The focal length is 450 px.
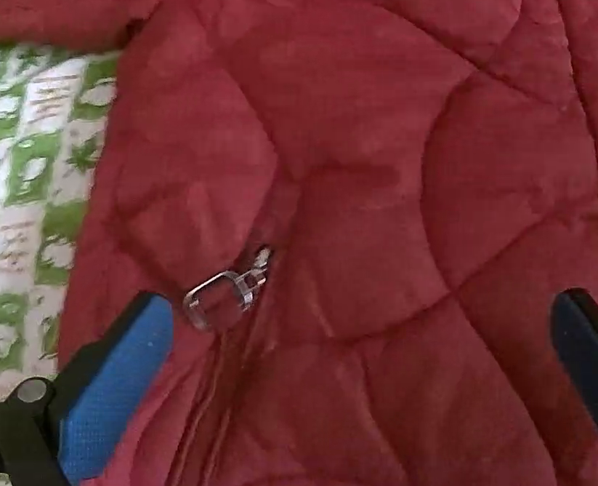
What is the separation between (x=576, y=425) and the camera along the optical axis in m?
0.14

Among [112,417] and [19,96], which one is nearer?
[112,417]

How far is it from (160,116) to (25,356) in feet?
0.49

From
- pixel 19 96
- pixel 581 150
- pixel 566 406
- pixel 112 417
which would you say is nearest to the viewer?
pixel 112 417

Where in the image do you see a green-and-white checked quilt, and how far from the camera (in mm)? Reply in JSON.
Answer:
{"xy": [14, 161], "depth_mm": 234}

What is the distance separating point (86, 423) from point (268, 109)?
5.86 inches

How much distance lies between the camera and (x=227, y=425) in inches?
6.37

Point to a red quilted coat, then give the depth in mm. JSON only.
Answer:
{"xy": [420, 123], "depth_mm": 177}

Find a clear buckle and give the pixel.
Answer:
(221,299)

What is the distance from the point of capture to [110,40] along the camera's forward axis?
22.6 cm

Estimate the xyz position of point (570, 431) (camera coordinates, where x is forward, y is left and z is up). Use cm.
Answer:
(14.4, -10.3, -8.1)

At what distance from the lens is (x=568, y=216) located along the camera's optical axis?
0.16 m

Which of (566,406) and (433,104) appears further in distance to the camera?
(433,104)

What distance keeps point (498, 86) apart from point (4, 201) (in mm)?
278

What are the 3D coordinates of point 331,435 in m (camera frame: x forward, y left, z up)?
(0.155, -0.010, -0.072)

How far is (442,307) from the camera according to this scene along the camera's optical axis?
0.16 m

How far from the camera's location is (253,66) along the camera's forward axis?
0.628ft

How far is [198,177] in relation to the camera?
7.10 inches

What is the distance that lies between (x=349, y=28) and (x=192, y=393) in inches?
6.71

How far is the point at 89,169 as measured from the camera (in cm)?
22.5
